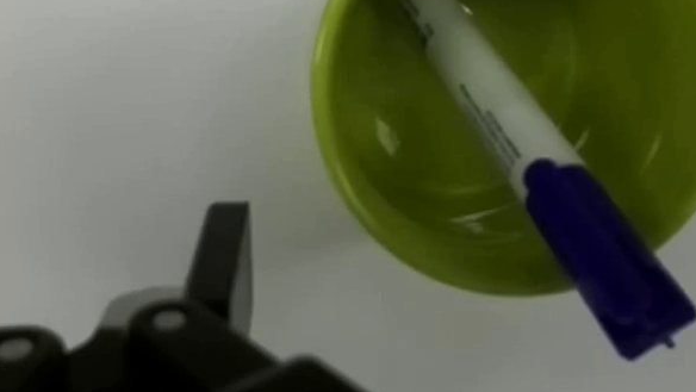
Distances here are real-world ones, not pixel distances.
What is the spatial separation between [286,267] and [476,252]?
9.0 centimetres

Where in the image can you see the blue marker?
(513,120)

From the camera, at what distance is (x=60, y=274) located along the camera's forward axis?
0.271 meters

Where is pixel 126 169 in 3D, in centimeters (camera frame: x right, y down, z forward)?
(-6.8, -0.8, 26.6)

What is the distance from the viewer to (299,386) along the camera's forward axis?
96mm

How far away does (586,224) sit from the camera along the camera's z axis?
0.165 metres

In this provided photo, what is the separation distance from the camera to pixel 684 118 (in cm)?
19.0

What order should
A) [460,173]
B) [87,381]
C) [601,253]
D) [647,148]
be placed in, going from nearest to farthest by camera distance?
[87,381] → [601,253] → [647,148] → [460,173]

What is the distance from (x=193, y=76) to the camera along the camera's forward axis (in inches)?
10.35

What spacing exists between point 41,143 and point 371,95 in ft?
0.334

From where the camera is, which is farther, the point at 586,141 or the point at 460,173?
the point at 460,173

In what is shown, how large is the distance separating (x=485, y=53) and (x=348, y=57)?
5.6 centimetres

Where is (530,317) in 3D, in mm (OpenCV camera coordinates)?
(57, 38, 278)

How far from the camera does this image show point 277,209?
27.0 centimetres

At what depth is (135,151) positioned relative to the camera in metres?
0.266

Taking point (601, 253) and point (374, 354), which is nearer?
point (601, 253)

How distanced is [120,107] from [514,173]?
13.3 centimetres

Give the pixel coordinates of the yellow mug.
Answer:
(635, 60)

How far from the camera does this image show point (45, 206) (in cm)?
26.7
